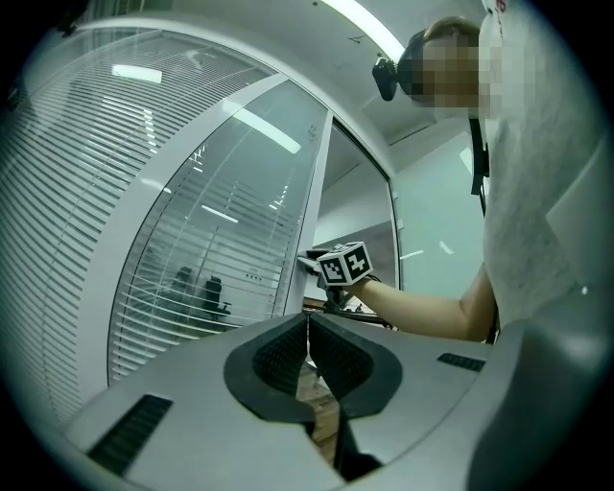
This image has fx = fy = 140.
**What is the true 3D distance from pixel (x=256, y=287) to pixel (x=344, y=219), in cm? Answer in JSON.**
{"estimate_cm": 224.2}

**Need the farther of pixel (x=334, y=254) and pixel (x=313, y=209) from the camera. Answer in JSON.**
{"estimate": "pixel (x=313, y=209)"}

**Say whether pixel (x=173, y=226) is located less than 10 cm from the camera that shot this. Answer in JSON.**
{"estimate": false}

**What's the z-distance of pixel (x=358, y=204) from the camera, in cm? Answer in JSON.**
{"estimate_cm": 226.6}

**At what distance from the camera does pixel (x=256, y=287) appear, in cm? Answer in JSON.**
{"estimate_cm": 36.5}

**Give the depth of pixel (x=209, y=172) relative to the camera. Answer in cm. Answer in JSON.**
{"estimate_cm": 33.6}

